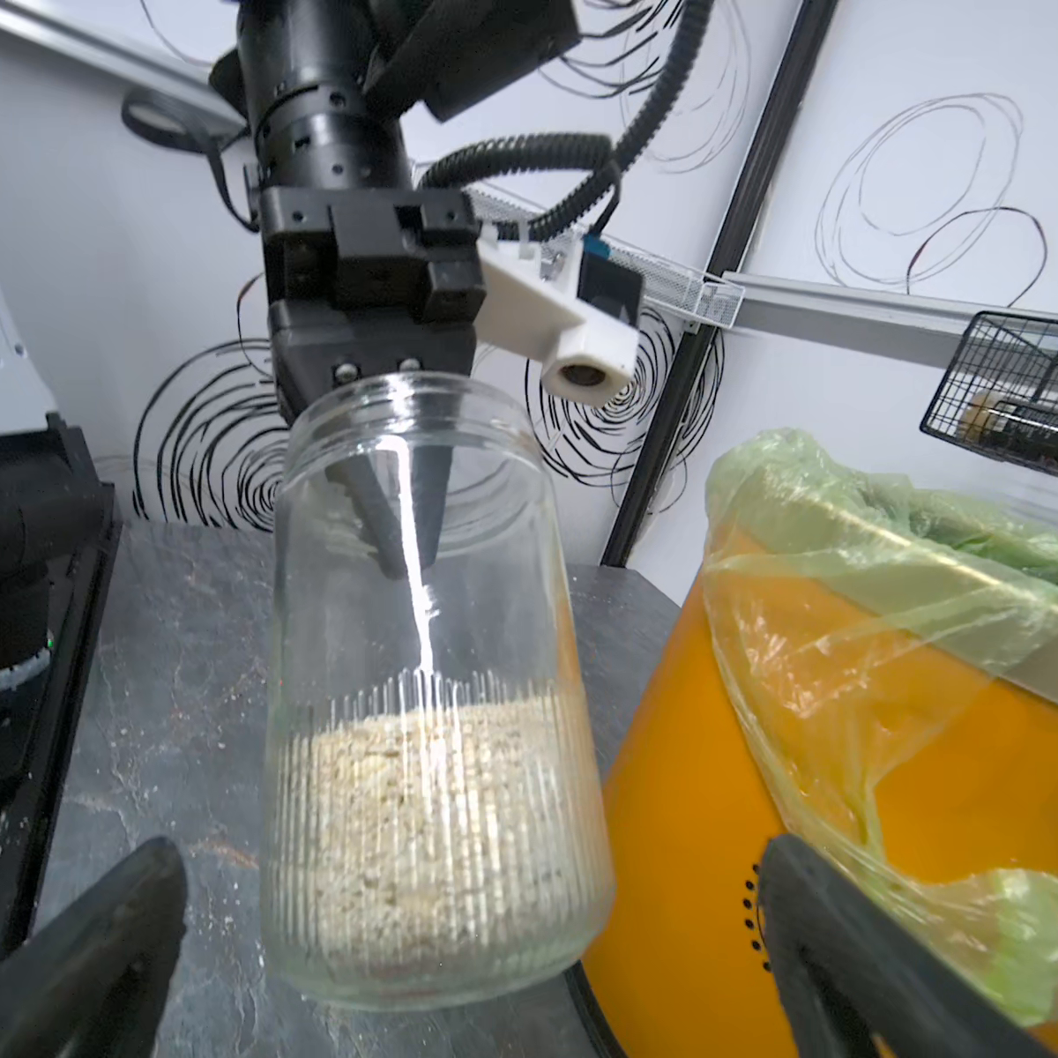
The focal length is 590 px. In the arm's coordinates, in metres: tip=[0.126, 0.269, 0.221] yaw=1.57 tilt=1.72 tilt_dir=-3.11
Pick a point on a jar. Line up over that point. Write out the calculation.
Jar: at (435, 843)
Where the gripper would land: (448, 955)
Gap right in the image ≈ -0.006 m
Gap up in the image ≈ 0.013 m
Image right, in the arm's axes = (cos(yaw), sin(yaw)) = (cos(1.57), sin(1.57)) = (0.001, 1.000)
Image up, in the arm's axes = (-sin(yaw), cos(yaw)) = (-1.000, 0.001)
Move = gap right × image right + gap up × image up = -0.006 × (0.001, 1.000) + 0.013 × (-1.000, 0.001) = (-0.013, -0.006) m
Goal = tip + move = (0.126, 0.269) + (-0.013, -0.006) = (0.113, 0.263) m
Length of the move = √((-0.013)² + (-0.006)²) = 0.014 m
Lined up to begin with (within 0.02 m)? 0.014 < 0.02, so yes
